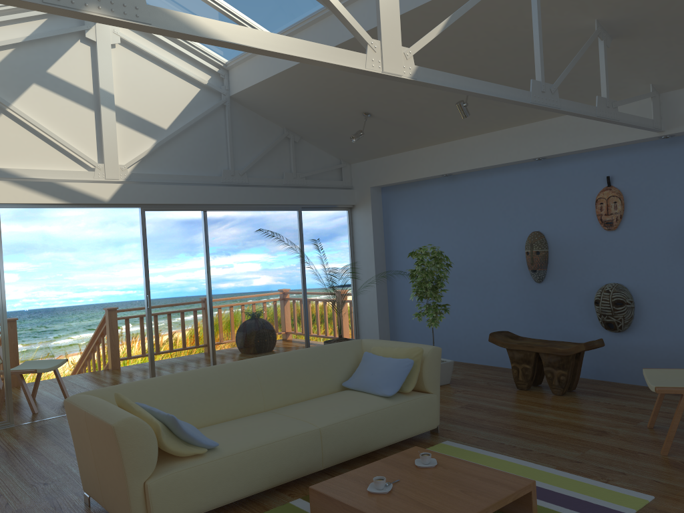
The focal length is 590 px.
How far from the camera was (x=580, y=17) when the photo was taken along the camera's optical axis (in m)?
4.31

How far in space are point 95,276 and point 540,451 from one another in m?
10.3

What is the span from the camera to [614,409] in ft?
15.5

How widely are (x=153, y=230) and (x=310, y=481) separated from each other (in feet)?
11.6

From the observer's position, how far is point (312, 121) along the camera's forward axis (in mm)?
6989

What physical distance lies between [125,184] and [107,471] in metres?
3.58

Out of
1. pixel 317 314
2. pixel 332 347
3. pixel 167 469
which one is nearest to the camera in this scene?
pixel 167 469

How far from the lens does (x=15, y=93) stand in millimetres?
5441

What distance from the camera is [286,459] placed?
11.2ft

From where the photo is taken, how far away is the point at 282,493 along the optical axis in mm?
3473

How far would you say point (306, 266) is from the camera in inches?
270

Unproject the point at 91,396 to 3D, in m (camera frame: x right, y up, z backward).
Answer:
(-1.44, -0.80, -3.41)

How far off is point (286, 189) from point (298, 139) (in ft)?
2.25

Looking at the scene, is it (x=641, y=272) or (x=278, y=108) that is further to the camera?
(x=278, y=108)

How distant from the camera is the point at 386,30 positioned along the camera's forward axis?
2.88 m

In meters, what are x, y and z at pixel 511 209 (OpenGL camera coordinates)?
(1.82, 0.51, -6.36)

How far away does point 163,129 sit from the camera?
6.35 meters

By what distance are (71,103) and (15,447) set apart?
3.19 metres

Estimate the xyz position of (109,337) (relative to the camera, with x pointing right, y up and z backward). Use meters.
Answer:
(-3.07, -1.07, -7.83)

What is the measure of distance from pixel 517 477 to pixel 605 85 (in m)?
2.93

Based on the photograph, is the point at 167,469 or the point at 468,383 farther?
the point at 468,383

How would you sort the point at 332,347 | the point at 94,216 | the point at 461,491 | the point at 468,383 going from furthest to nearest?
the point at 94,216
the point at 468,383
the point at 332,347
the point at 461,491
